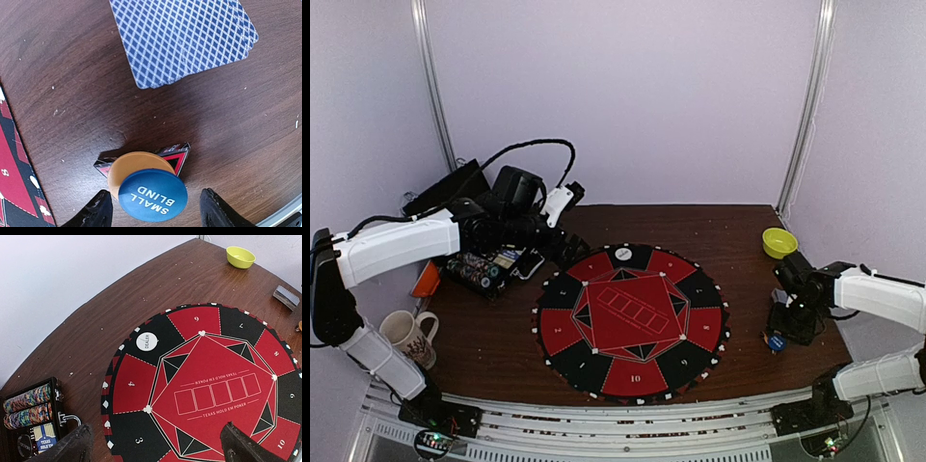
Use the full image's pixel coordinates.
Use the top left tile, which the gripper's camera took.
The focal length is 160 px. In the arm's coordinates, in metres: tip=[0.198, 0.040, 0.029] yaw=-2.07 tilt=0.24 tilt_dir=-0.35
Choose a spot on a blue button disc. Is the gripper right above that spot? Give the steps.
Blue button disc: at (152, 194)
Spot straight below the gripper: (156, 198)
Error right in the image ≈ -0.002 m
Error up in the image ≈ 0.006 m
Image right, in the arm's axes = (cos(yaw), sin(yaw)) = (cos(-2.07), sin(-2.07)) = (-0.479, -0.878)
Image up, in the arm's axes = (-sin(yaw), cos(yaw)) = (0.878, -0.479)
Move = error right * image right + error up * image up = -0.002 * (-0.479, -0.878) + 0.006 * (0.878, -0.479) = (0.006, -0.001) m
Target = tip + move = (0.198, 0.040) + (0.006, -0.001) = (0.204, 0.039) m
Length of the move = sqrt(0.006^2 + (-0.001)^2) = 0.006 m
Lined up (within 0.02 m)? 0.006 < 0.02, so yes
